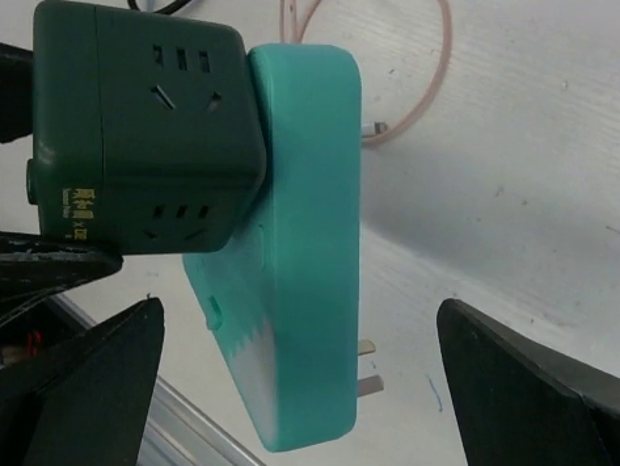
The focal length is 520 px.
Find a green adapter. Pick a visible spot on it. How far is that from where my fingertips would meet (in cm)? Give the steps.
Where the fingertips would meet: pixel (300, 308), depth: about 14.9 cm
Green adapter: pixel (147, 164), depth: about 12.6 cm
Forward = object depth - fingertip depth = 12.6 - 14.9 = -2.3 cm
Right of the fingertips: about -3.7 cm
Down from the fingertips: about -3.8 cm
Straight-line distance = sqrt(forward^2 + right^2 + down^2) = sqrt((-2.3)^2 + (-3.7)^2 + (-3.8)^2) = 5.8 cm
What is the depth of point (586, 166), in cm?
27.6
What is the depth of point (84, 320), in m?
0.512
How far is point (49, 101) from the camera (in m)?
0.118
